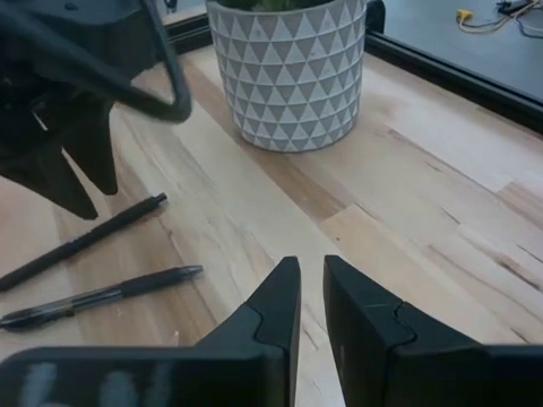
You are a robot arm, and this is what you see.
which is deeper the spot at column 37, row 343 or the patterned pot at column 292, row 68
Of the spot at column 37, row 343 and the patterned pot at column 292, row 68, the more remote from the camera is the patterned pot at column 292, row 68.
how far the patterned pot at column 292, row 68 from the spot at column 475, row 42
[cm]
From the patterned pot at column 292, row 68 to the spot at column 475, row 42 it is 263.4 cm.
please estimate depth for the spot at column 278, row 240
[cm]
From the lens, the spot at column 278, row 240 is about 27.5 cm away.
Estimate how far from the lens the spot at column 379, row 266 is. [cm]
The spot at column 379, row 266 appears at a camera distance of 24.9 cm.
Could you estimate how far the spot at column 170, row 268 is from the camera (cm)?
Looking through the camera, the spot at column 170, row 268 is about 26.7 cm away.
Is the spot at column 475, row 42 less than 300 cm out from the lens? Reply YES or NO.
YES.
